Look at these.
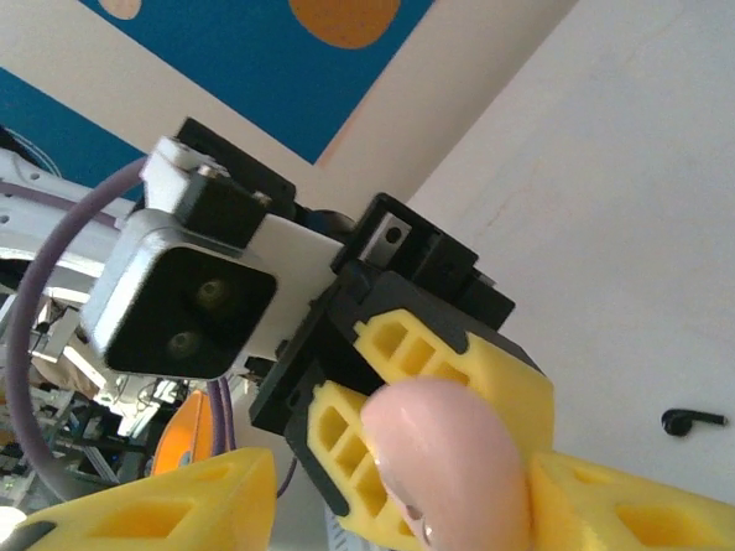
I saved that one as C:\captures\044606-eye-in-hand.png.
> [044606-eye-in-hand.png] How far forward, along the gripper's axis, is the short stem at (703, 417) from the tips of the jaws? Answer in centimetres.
15.0 cm
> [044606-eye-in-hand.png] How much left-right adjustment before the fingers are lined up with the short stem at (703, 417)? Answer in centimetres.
17.6 cm to the right
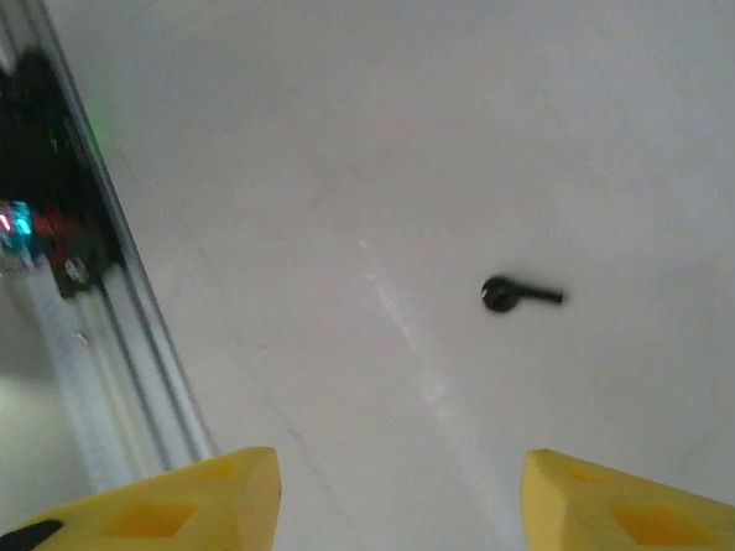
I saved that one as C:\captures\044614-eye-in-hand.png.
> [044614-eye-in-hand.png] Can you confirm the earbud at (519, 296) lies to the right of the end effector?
yep
